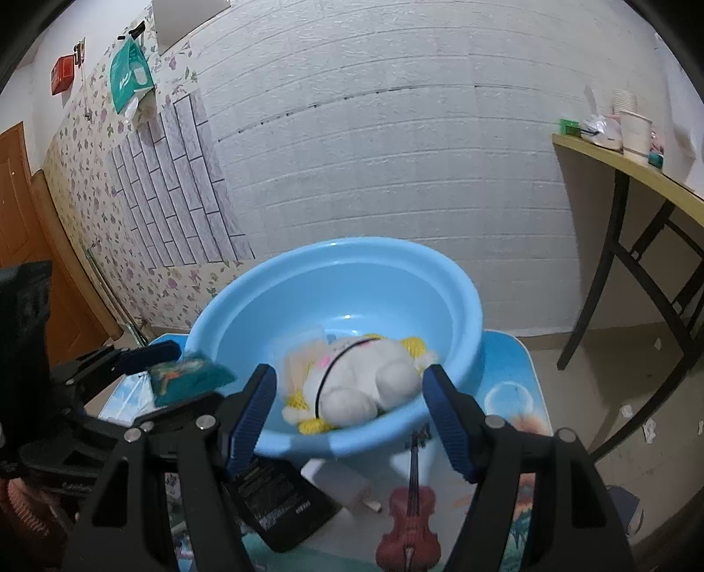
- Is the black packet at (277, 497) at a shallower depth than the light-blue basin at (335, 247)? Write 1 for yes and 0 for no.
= 1
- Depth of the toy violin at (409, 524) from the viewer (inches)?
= 5.5
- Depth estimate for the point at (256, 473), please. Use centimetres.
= 17.2
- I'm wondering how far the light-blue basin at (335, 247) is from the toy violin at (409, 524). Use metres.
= 0.292
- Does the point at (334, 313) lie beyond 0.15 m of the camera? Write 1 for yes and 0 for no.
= 1
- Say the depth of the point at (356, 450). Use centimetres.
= 11.8
